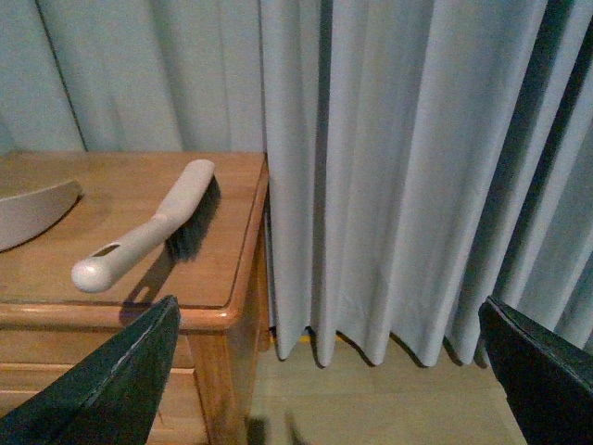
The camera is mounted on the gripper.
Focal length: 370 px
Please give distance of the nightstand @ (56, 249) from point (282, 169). That's roughly 0.359 m.
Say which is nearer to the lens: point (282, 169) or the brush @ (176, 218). Closer: the brush @ (176, 218)
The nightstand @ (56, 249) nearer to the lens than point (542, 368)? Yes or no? No.
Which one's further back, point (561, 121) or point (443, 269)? Point (443, 269) is deeper.
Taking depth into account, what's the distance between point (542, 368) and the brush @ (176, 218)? Roughly 0.352 m.
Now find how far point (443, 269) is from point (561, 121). The distance is about 0.322 m.
